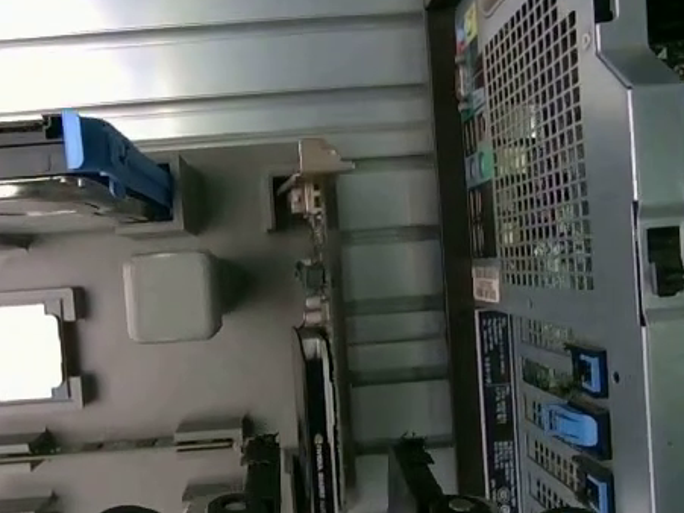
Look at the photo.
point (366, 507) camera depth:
336 millimetres
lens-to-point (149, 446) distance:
299 millimetres
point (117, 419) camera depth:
318 millimetres
